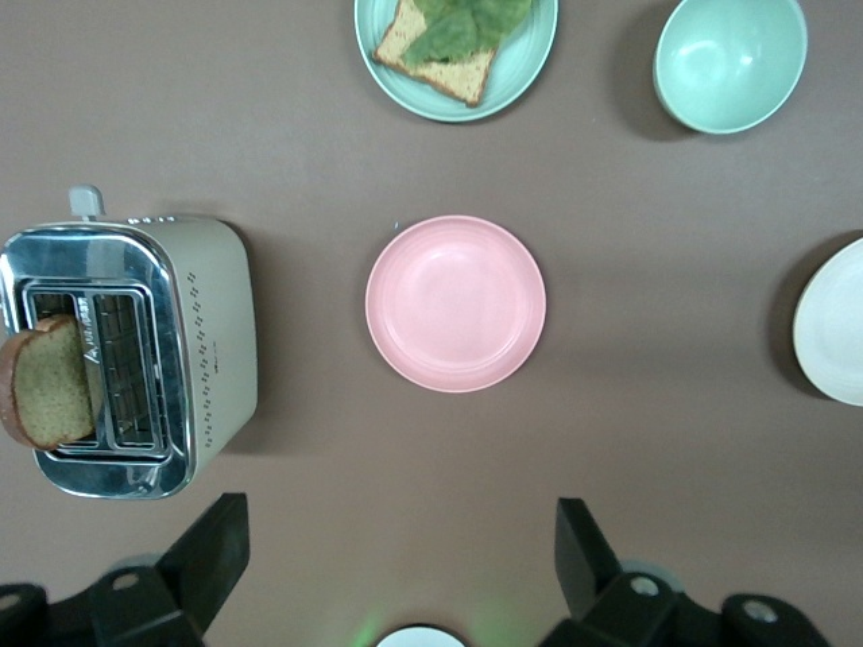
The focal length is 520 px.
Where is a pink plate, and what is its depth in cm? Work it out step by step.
Position in the image: (456, 290)
Edge pixels: (366, 303), (545, 303)
Apparent size = 545 − 366 = 179 px
Real size ≈ 20.0 cm
Depth = focal length × real size / apparent size = 520 × 20.0 / 179 = 58.1 cm
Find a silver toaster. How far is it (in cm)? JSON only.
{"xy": [157, 289], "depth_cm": 43.0}
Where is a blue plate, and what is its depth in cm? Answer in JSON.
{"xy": [522, 54], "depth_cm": 52.5}
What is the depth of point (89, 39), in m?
0.55
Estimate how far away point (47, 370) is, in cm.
42.7
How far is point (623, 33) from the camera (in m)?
0.52
